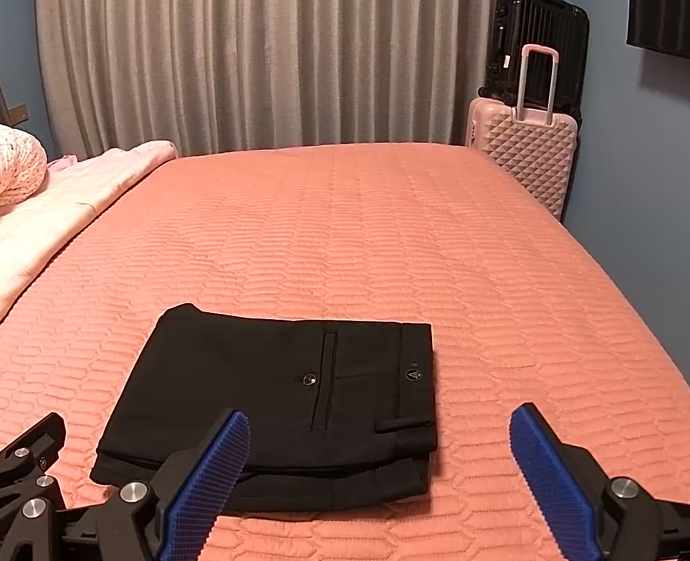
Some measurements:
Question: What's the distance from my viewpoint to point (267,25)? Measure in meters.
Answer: 1.340

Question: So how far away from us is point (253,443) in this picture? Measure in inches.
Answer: 12.5

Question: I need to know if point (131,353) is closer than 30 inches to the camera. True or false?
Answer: True

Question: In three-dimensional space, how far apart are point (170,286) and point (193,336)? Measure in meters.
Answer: 0.180

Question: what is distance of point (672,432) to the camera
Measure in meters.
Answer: 0.307

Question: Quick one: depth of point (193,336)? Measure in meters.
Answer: 0.437

